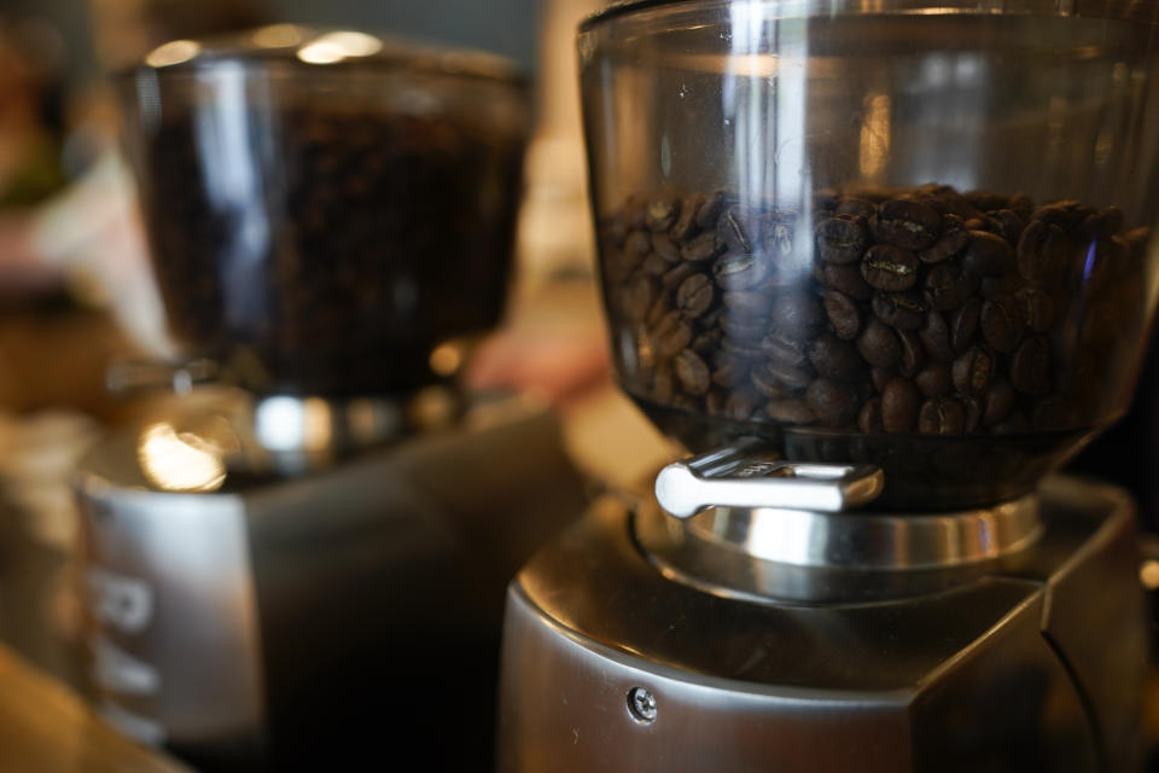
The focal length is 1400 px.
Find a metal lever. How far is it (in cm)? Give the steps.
Pixel: (762, 484)
Edges: (656, 482), (883, 484)
Span in pixels = √((883 - 656)² + (484 - 482)²) = 227 px
Physical span ≈ 6.1 cm
Depth = focal length · physical span / span in pixels = 1400 · 6.1 / 227 = 37.6 cm
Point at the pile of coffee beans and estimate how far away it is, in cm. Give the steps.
Pixel: (875, 311)
Edges: (610, 301), (1141, 320)
Span in pixels = √((1141 - 610)² + (320 - 301)²) = 531 px
Physical span ≈ 15.2 cm
Depth = focal length · physical span / span in pixels = 1400 · 15.2 / 531 = 40.1 cm
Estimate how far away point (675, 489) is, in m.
0.385
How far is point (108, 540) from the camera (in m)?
0.552
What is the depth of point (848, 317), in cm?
39.4
